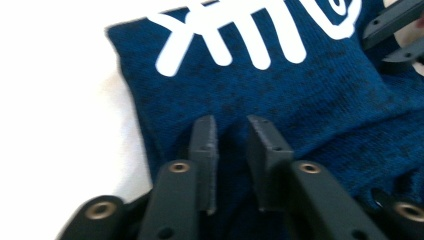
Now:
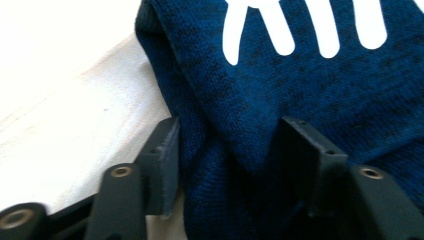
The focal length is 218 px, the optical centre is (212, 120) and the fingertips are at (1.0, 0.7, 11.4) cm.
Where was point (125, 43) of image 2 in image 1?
[111, 77]
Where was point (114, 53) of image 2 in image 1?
[104, 86]
